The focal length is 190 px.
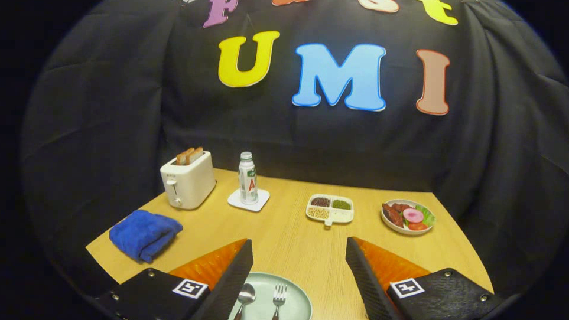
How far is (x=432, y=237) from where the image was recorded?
419 mm

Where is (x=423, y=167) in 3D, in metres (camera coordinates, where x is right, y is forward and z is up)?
(0.579, 0.659, -0.031)

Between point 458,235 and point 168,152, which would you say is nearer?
point 458,235

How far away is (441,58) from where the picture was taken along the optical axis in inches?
18.36

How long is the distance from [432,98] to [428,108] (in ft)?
0.159

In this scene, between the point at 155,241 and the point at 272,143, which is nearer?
the point at 155,241

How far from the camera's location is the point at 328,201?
2.198 ft

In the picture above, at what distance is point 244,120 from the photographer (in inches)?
32.73

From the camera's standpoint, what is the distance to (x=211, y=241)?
1.522ft

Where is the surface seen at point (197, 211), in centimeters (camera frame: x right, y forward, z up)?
(-31.1, 61.1, -20.1)

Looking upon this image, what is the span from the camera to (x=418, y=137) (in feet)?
2.050

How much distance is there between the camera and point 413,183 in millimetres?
699

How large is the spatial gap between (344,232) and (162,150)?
1171 mm

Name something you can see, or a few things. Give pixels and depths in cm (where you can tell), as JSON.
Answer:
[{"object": "plate", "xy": [299, 305], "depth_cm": 26.5}, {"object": "spoon", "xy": [240, 311]}]

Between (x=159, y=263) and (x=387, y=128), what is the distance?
0.893 m

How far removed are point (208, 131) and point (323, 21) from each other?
0.781m

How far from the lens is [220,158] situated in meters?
0.947
